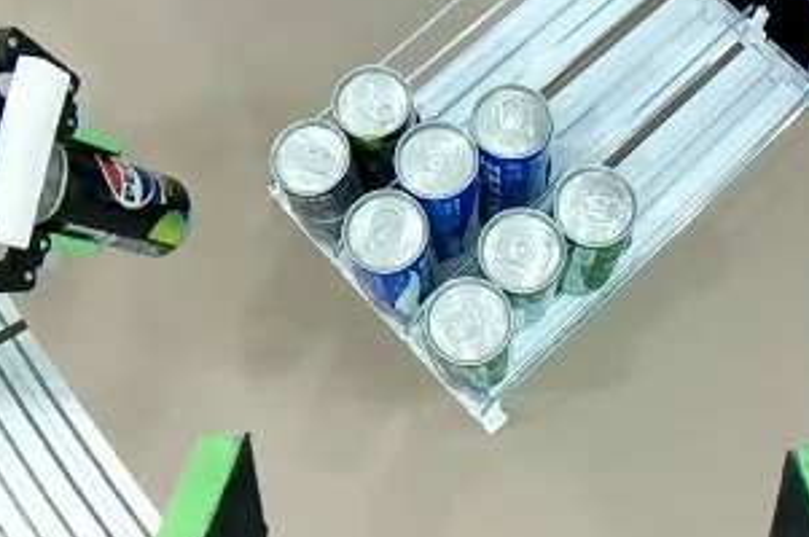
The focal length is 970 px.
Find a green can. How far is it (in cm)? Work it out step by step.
Pixel: (595, 197)
Edge pixels: (563, 230), (630, 230)
Size in the image = 630 - 563 = 67 px
True size ≈ 4.0 cm
Distance = focal length × true size / size in the image = 970 × 4.0 / 67 = 57.9 cm
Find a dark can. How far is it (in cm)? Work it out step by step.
Pixel: (512, 116)
Edge pixels: (482, 153), (549, 144)
Size in the image = √((549 - 482)² + (153 - 144)²) = 68 px
True size ≈ 4.1 cm
Distance = focal length × true size / size in the image = 970 × 4.1 / 68 = 58.5 cm
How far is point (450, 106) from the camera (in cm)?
74.8
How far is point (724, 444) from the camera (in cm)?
66.8
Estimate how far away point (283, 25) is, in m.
0.779
